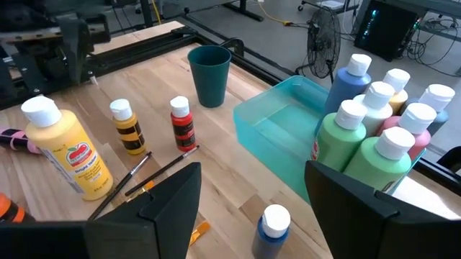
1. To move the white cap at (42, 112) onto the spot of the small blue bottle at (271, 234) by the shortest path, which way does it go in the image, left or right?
Right
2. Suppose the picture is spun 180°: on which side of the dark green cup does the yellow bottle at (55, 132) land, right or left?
Right
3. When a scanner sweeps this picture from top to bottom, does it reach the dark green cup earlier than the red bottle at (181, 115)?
Yes
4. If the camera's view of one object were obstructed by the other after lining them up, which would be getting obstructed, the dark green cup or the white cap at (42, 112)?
The dark green cup
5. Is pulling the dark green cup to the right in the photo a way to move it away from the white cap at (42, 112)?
Yes
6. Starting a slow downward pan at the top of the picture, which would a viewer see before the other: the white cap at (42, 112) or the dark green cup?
The dark green cup
